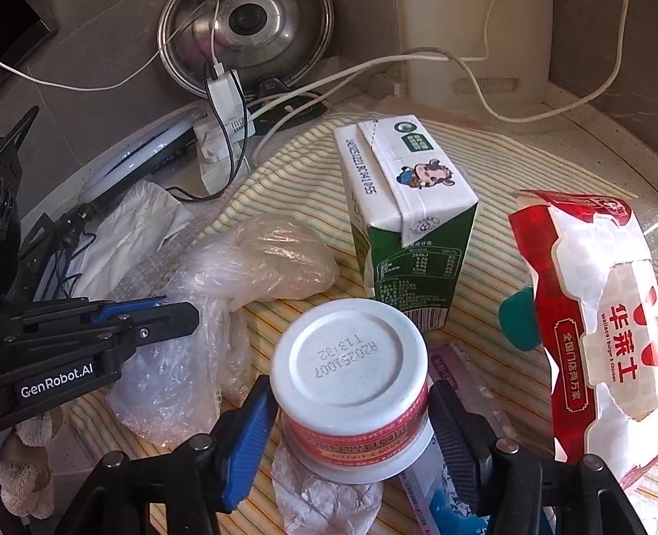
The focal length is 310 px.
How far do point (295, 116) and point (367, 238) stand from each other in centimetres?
34.7

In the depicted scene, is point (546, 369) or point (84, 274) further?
point (84, 274)

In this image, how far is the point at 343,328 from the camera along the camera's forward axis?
0.370 ft

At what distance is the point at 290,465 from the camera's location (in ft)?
0.435

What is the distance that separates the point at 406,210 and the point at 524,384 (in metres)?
0.120

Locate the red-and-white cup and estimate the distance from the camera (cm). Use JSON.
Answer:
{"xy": [353, 384], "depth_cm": 9.7}

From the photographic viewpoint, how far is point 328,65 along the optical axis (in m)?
0.490

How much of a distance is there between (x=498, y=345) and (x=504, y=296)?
3.5 cm

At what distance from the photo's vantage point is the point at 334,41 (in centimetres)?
45.4

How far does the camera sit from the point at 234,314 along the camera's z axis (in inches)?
7.85

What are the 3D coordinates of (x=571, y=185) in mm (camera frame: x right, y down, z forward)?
(229, -86, 230)

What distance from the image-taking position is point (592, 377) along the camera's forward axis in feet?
0.260

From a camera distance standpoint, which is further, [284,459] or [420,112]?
[420,112]

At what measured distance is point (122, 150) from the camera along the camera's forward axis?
1.527 ft

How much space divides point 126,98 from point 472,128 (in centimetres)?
55.8

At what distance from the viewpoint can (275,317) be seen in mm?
192

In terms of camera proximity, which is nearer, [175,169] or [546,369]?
[546,369]

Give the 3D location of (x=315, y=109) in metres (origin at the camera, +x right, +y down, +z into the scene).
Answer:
(-0.021, -0.215, 0.390)
